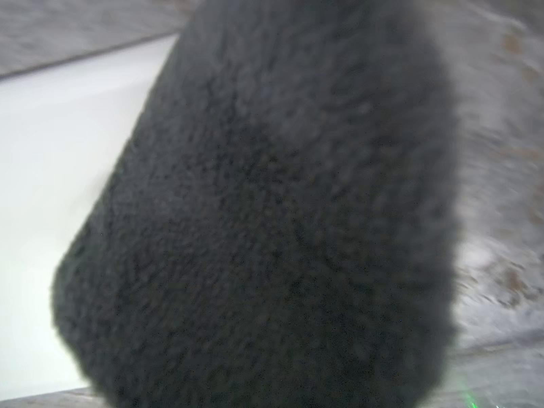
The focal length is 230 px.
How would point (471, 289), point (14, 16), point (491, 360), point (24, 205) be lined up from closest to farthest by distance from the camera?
point (14, 16)
point (24, 205)
point (471, 289)
point (491, 360)

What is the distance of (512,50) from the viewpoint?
2.82 inches

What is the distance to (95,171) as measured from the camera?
86 mm

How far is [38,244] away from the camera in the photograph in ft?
0.32

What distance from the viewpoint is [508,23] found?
69 millimetres

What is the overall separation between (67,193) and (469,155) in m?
0.16

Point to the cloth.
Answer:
(274, 211)

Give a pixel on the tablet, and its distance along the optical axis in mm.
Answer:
(9, 177), 87 mm

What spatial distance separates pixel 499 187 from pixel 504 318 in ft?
0.27

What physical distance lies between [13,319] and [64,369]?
0.140 ft

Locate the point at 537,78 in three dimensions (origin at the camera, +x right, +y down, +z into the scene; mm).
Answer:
(90, -40, 75)

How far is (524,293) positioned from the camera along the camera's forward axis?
4.67 inches

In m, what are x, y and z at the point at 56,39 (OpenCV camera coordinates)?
(-0.066, -0.047, 0.071)

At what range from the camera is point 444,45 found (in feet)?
0.23

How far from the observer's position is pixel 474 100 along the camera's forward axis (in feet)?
0.26

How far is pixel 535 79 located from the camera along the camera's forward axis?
0.07 m

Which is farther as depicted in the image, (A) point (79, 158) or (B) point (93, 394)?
(B) point (93, 394)

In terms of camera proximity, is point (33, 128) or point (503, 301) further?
point (503, 301)
